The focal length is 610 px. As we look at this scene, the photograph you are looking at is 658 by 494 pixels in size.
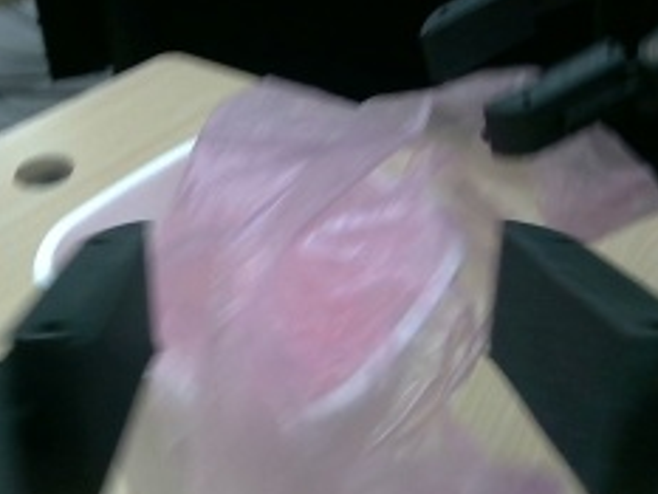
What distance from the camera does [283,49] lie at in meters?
1.353

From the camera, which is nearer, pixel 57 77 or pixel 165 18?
pixel 165 18

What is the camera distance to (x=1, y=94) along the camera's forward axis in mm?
1860

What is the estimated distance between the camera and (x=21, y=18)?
2.212m

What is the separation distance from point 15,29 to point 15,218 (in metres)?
2.107

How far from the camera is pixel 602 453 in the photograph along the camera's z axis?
75 mm

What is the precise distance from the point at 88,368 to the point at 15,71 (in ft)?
7.333

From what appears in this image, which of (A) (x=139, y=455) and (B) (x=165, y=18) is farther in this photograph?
(B) (x=165, y=18)

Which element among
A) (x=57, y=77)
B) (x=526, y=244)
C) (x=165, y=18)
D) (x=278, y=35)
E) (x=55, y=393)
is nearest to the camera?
(x=55, y=393)

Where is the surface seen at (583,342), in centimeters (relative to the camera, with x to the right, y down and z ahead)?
(3.1, 1.2, 7.8)

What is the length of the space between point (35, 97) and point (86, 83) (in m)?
0.168

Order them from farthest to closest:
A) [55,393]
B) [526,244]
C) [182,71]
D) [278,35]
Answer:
1. [278,35]
2. [182,71]
3. [526,244]
4. [55,393]

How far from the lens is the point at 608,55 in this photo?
18.0 cm

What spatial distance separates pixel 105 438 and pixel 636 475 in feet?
0.213

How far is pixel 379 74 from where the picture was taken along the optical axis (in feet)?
4.194

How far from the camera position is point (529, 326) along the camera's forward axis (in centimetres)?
9.0

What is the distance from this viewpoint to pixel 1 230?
439mm

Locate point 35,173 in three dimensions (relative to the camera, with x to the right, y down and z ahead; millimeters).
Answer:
(-251, -62, 498)

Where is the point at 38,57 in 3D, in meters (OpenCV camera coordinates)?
(-1.021, -0.664, 2.026)

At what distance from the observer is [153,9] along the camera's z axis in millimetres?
1466

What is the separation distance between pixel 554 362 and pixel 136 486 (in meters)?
0.240

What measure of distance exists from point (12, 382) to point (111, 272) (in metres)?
0.021

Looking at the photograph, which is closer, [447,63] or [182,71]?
[447,63]
